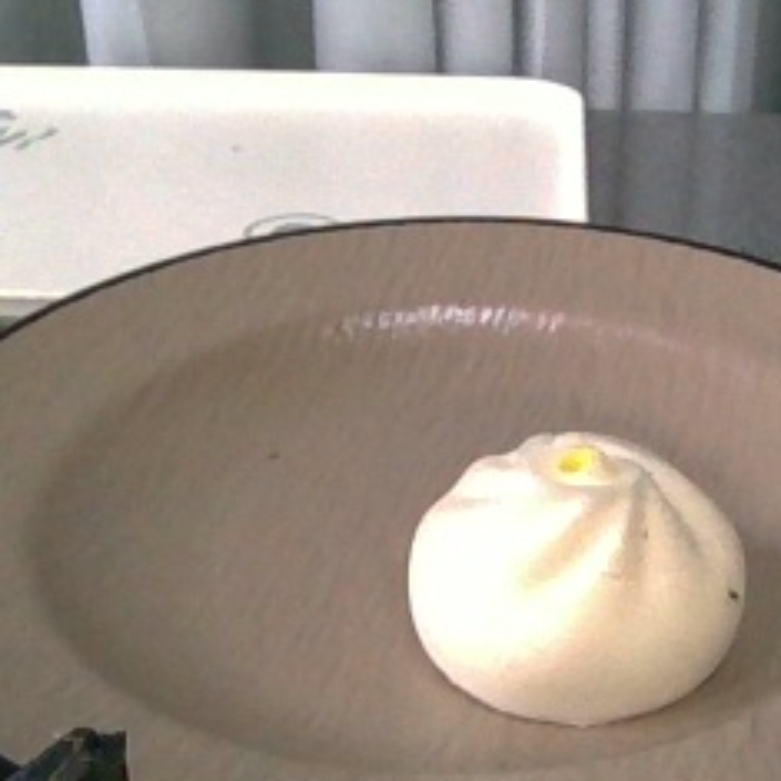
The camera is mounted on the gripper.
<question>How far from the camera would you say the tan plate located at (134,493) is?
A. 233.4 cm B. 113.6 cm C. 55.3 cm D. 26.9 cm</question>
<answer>D.</answer>
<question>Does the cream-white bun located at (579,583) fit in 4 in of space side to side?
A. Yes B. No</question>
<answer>A.</answer>
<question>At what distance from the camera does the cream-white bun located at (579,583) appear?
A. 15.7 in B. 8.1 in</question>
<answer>B.</answer>
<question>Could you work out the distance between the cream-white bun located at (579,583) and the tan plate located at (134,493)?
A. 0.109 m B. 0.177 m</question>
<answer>A.</answer>
